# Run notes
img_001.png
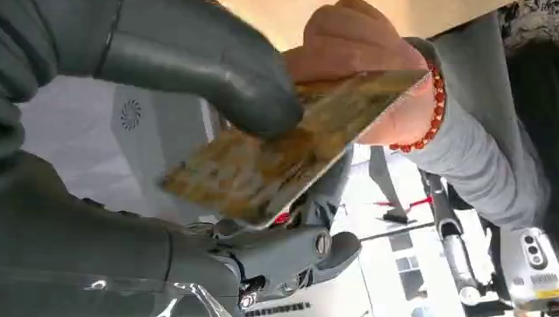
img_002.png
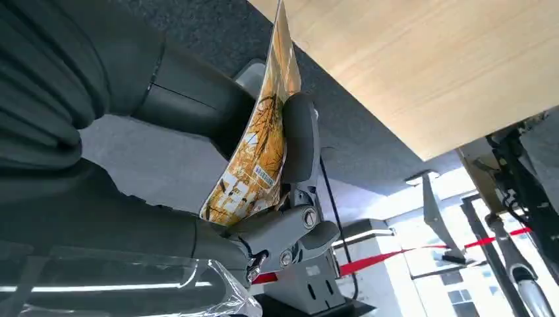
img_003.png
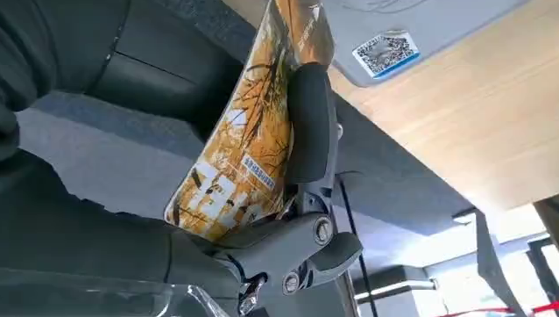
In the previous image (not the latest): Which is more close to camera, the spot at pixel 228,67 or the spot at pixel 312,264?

spot at pixel 312,264

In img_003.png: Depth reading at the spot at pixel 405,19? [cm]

13.9

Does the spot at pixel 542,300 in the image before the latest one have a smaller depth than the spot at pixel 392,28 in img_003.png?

no

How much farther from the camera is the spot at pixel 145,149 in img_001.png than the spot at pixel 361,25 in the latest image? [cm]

91.0

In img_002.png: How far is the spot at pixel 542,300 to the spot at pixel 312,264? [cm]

123.7

